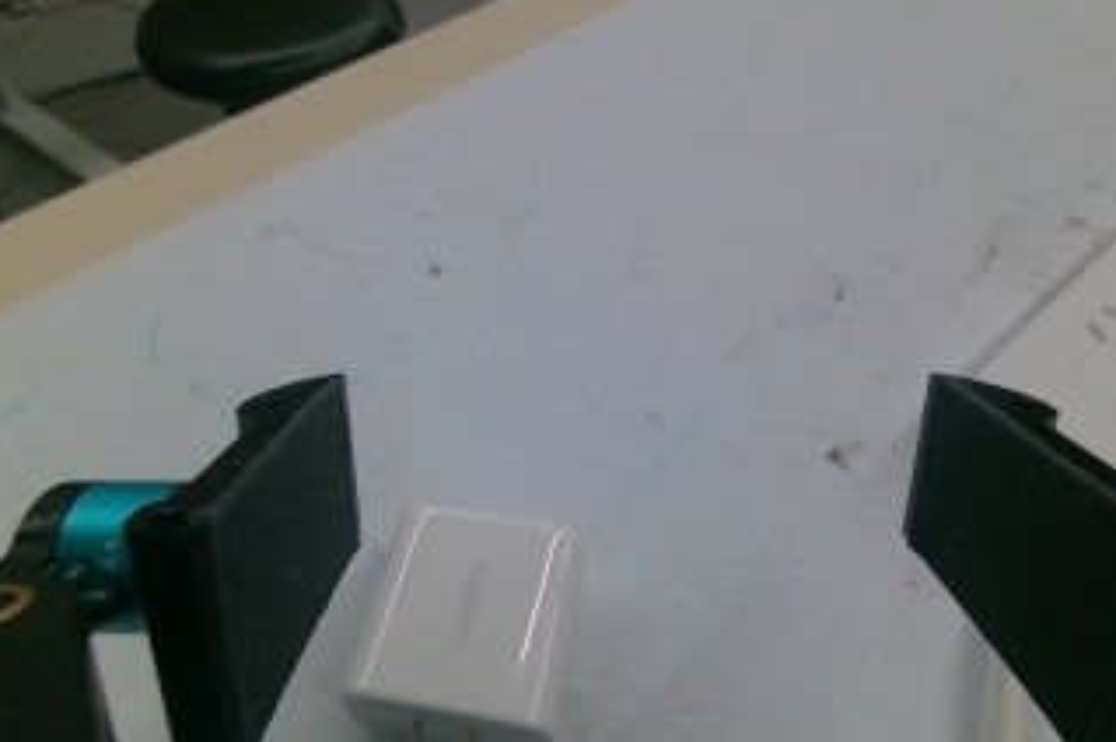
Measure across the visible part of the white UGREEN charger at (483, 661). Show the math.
Physical span: about 4.4 cm
Edges: (360, 641), (560, 675)
Span in pixels = sqrt((560 - 360)^2 + (675 - 641)^2) = 203 px
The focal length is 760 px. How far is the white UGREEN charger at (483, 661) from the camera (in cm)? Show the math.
Depth = focal length * physical span / span in pixels = 760 * 4.4 / 203 = 16.5 cm
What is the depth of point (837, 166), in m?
0.34
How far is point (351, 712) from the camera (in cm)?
16.9
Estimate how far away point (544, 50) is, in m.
0.39
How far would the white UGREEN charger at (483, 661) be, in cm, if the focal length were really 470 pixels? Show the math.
Depth = focal length * physical span / span in pixels = 470 * 4.4 / 203 = 10.2 cm
